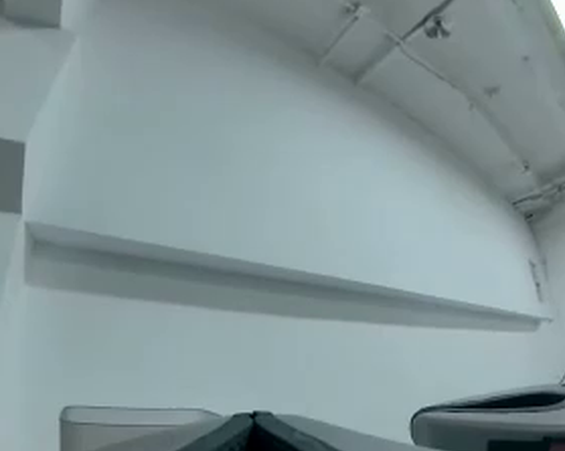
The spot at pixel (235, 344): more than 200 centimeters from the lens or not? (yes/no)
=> no
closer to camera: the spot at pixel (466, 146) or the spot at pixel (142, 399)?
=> spot at pixel (142, 399)
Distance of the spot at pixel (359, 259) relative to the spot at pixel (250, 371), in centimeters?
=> 69.3
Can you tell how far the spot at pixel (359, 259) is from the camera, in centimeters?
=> 137.6
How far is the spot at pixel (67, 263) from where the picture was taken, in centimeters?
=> 83.2
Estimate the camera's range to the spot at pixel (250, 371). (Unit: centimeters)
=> 102.7
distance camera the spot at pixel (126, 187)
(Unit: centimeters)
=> 89.8
